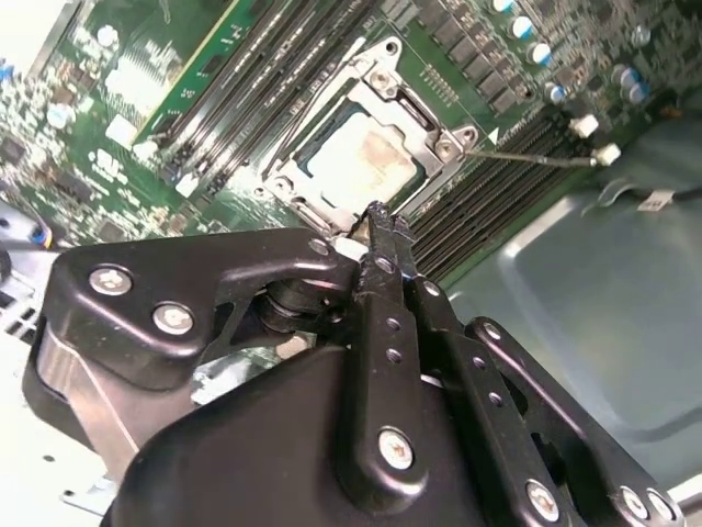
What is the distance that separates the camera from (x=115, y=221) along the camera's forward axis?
0.232 m

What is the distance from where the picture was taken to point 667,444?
13.0 cm

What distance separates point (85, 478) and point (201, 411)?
0.203 metres

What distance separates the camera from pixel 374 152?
0.210m

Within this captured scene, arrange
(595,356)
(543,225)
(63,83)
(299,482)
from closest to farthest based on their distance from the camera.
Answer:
(299,482), (595,356), (63,83), (543,225)

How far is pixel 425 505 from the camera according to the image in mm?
64

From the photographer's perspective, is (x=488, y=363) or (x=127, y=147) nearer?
(x=488, y=363)

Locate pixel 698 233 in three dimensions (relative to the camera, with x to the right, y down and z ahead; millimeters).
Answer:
(136, -11, 167)

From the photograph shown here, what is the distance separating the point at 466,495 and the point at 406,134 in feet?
0.554

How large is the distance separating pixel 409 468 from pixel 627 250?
17.1cm

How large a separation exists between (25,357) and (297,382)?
9.67 inches

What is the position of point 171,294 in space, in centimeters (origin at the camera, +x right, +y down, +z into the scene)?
(-3.0, 0.6, 7.4)

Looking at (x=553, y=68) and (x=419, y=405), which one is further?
(x=553, y=68)

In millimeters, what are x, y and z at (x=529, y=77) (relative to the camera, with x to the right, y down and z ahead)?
(84, -85, 201)

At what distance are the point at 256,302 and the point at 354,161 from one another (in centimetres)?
12.1

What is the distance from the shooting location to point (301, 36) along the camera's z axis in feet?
0.616

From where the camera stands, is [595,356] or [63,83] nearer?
[595,356]

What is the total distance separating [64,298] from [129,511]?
3.3cm

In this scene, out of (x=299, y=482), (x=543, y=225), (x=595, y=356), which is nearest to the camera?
(x=299, y=482)

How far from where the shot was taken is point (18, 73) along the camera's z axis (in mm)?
194

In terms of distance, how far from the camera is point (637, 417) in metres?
0.143

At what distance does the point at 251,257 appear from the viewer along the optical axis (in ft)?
0.311

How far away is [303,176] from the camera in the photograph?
215 millimetres
